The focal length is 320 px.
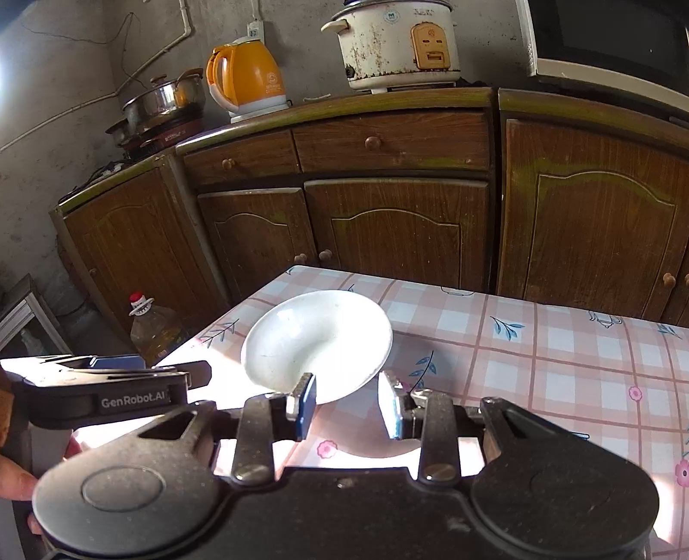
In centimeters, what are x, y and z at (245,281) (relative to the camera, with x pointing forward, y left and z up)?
(93.5, 30.2, 6.3)

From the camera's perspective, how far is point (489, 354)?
12.78 inches

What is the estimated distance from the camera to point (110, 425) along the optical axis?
0.972 ft

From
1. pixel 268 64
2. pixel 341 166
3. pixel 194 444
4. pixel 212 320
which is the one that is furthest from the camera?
pixel 212 320

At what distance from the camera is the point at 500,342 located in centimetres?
33.3

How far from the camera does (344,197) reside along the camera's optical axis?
618mm

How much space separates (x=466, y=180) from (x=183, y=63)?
4.676 ft

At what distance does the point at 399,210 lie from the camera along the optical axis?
0.584 meters

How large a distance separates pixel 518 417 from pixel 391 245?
0.585 metres

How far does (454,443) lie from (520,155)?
497 mm

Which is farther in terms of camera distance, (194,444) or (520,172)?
(520,172)

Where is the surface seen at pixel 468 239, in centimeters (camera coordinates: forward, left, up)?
(55.3, -22.6, 11.7)

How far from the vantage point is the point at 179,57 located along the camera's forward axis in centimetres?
101.9

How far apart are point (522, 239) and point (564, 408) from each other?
13.12 inches

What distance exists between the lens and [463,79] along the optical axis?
67.4cm

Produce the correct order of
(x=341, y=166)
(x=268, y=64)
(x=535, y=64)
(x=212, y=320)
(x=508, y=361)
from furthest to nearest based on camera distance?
(x=212, y=320)
(x=268, y=64)
(x=341, y=166)
(x=535, y=64)
(x=508, y=361)

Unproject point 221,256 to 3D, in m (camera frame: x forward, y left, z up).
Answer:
(0.919, 0.378, 0.142)

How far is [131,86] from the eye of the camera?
121.7cm

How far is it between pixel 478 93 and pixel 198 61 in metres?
1.294

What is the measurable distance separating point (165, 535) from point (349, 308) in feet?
1.076

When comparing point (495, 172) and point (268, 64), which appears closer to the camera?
point (495, 172)

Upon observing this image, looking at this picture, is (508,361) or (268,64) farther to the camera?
(268,64)

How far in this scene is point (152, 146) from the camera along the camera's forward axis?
817mm
